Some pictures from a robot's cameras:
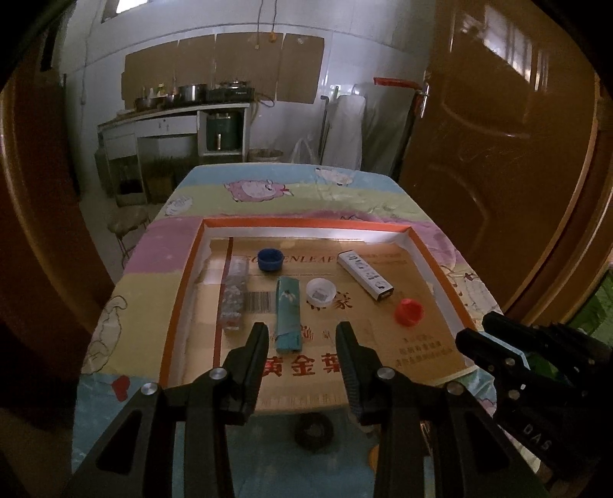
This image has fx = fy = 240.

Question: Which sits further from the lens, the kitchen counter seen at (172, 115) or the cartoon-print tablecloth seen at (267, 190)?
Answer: kitchen counter

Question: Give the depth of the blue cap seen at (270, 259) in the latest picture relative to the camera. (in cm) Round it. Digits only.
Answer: 27

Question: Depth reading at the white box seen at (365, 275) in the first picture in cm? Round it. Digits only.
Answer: 26

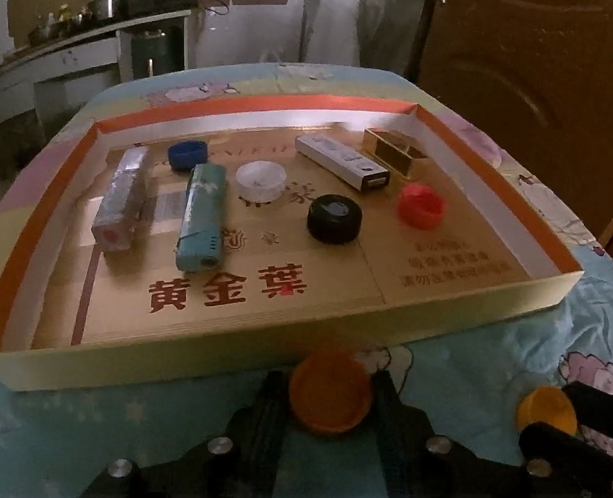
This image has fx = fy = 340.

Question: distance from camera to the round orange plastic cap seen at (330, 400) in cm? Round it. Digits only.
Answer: 11

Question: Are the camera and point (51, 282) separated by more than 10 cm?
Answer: Yes

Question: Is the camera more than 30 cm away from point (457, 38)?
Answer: Yes

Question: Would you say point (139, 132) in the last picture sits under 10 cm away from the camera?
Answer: No

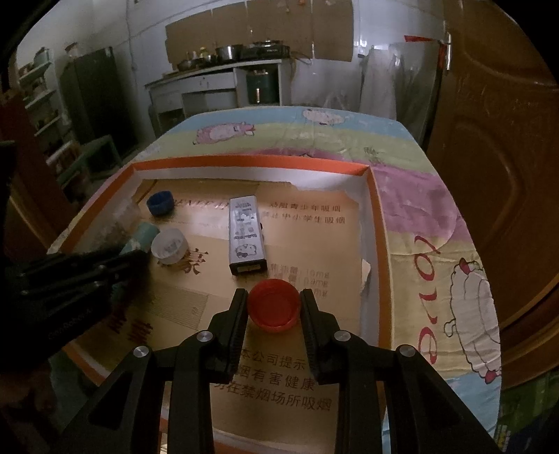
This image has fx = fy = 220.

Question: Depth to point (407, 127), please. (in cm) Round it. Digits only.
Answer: 107

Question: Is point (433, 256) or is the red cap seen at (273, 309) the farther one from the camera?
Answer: point (433, 256)

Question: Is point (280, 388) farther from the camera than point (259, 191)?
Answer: No

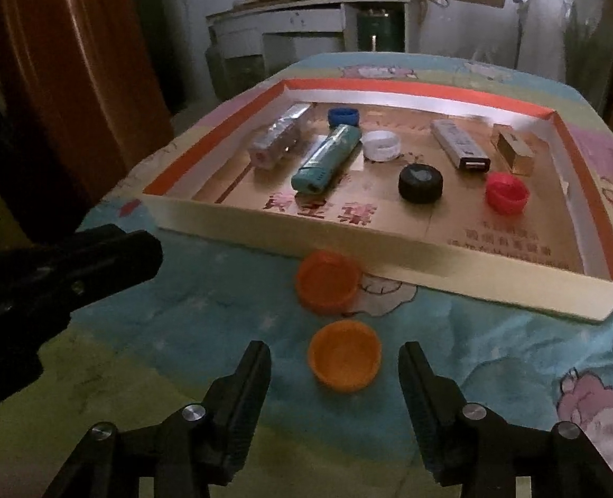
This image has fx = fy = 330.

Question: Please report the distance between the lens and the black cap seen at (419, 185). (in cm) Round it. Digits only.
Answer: 19

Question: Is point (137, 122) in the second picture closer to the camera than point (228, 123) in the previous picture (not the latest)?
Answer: Yes

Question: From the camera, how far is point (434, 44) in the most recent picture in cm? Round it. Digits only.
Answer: 159

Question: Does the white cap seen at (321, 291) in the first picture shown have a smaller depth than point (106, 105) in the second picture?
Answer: Yes

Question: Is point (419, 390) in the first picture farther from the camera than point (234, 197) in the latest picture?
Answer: No

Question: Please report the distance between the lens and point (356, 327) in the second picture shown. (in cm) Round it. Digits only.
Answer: 12

